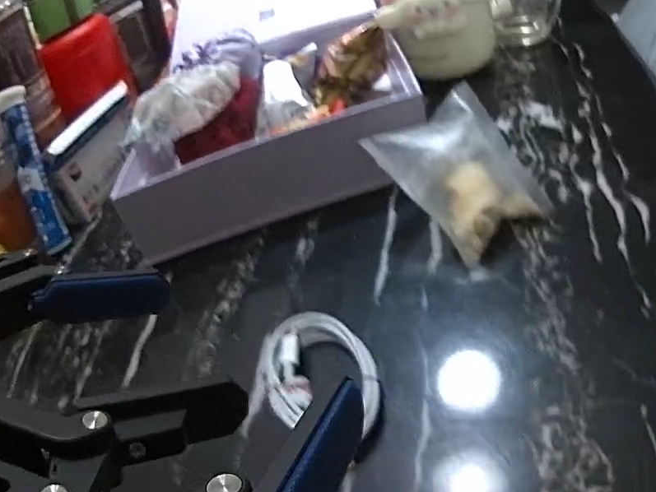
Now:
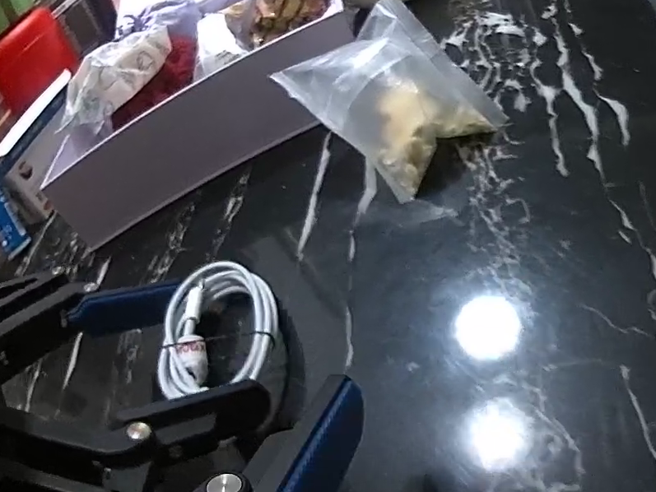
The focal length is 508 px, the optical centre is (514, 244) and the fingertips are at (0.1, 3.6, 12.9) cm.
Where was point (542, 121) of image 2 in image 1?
[580, 212]
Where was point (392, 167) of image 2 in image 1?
[460, 237]
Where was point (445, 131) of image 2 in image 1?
[506, 213]
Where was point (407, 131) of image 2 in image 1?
[473, 208]
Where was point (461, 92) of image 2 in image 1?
[518, 180]
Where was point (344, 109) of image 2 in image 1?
[424, 184]
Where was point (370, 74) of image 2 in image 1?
[450, 157]
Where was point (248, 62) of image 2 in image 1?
[333, 125]
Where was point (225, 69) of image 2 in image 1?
[311, 126]
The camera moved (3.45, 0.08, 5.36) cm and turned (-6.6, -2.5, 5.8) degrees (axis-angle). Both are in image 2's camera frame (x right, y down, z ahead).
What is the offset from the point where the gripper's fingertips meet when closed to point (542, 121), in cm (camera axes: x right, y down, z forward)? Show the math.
In image 1: (580, 212)
Lens distortion: small
With the camera's turn undone = (580, 212) rotated by (6.6, 2.5, -5.8) degrees = (597, 144)
Parallax in x = 597 - 542 = 55 px
Pixels from centre = 597 - 514 = 83 px
Depth = (focal length × move right - pixels from centre × move ahead) / parallax = (508 × 3.45 - 83 × 5.36) / 55 = (1752.6 - 444.88) / 55 = 1307.72 / 55 = 23.8 cm
Right of the camera ≈ 1.3 cm
Down from the camera ≈ -6.0 cm
From the fingertips = (right, down, depth) - fingertips = (1.3, -6.0, 23.8) - (0.1, 3.6, 12.9) = (1.2, -9.6, 10.9) cm
Between the fingers? no
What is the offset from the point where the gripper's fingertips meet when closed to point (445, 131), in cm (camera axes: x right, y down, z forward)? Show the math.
In image 1: (506, 213)
Lens distortion: small
With the camera's turn undone = (506, 213) rotated by (6.6, 2.5, -5.8) degrees = (522, 154)
Parallax in x = 522 - 445 = 77 px
Pixels from centre = 522 - 514 = 8 px
Depth = (focal length × move right - pixels from centre × move ahead) / parallax = (508 × 3.45 - 8 × 5.36) / 77 = (1752.6 - 42.88) / 77 = 1709.72 / 77 = 22.2 cm
Right of the camera ≈ -3.1 cm
Down from the camera ≈ -5.1 cm
From the fingertips = (right, down, depth) - fingertips = (-3.1, -5.1, 22.2) - (0.1, 3.6, 12.9) = (-3.2, -8.7, 9.3) cm
Between the fingers? no
